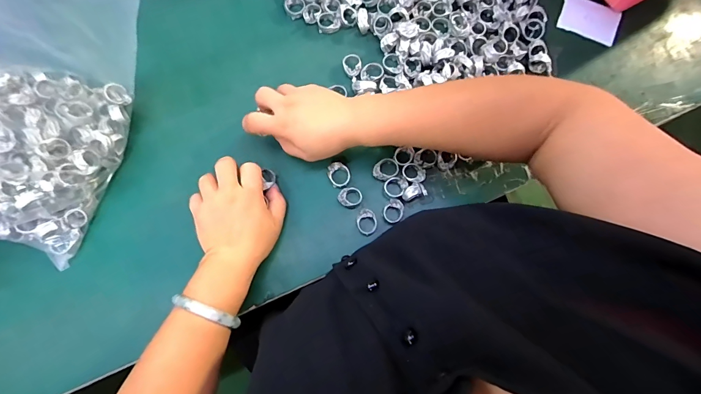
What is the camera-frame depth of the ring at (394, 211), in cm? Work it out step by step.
Edges: (393, 198), (393, 224)
Real size parallel to the image plane ≈ 3.1 cm
Apparent size = 224 - 198 = 26 px
Focal length ≈ 360 px
Distance = focal length × real size / apparent size = 360 × 3.1 / 26 = 42.9 cm
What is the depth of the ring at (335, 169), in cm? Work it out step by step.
Edges: (338, 161), (338, 188)
Real size parallel to the image plane ≈ 3.1 cm
Apparent size = 188 - 161 = 27 px
Distance = focal length × real size / apparent size = 360 × 3.1 / 27 = 41.3 cm
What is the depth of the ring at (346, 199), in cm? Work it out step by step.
Edges: (337, 197), (362, 197)
Real size parallel to the image plane ≈ 3.0 cm
Apparent size = 362 - 337 = 25 px
Distance = focal length × real size / apparent size = 360 × 3.0 / 25 = 43.2 cm
